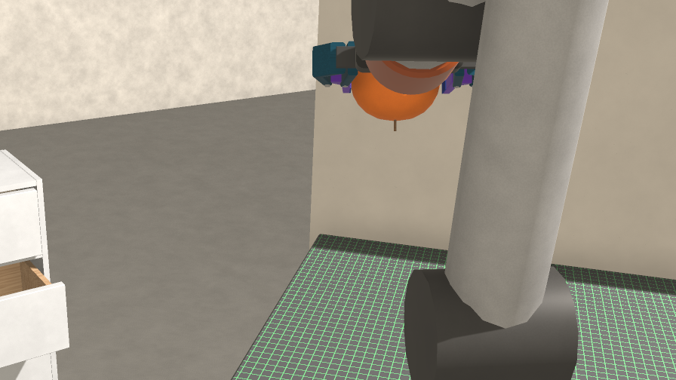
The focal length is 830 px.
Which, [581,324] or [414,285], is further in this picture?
[581,324]

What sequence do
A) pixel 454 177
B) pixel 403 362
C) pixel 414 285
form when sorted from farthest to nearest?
1. pixel 454 177
2. pixel 403 362
3. pixel 414 285

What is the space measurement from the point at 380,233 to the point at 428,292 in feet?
1.40

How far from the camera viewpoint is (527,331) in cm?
48.3

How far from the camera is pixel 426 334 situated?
49.6 centimetres

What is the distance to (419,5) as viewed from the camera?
45.1 centimetres

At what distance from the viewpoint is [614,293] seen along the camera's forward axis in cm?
82.7

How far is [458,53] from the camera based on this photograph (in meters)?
0.48

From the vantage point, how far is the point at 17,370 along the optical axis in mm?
1249

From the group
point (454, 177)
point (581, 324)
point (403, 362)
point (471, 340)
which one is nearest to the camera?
point (471, 340)

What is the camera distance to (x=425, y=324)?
0.50 m

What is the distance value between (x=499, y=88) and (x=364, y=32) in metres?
0.10

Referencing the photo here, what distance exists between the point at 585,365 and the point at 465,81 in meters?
0.26

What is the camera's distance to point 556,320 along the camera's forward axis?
487 mm

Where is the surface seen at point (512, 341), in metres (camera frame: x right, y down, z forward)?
(0.101, 0.088, 0.481)

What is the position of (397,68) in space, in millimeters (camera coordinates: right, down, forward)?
(40, -82, 558)

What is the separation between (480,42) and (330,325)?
0.37 m

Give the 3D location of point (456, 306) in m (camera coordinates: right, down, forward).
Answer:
(0.068, 0.068, 0.481)

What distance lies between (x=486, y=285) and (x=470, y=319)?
2.4 cm

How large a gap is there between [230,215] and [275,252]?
31.4 centimetres

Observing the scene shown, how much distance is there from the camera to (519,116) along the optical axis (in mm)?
422

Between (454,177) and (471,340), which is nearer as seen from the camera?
(471,340)

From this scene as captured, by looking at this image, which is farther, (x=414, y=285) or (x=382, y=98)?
(x=382, y=98)
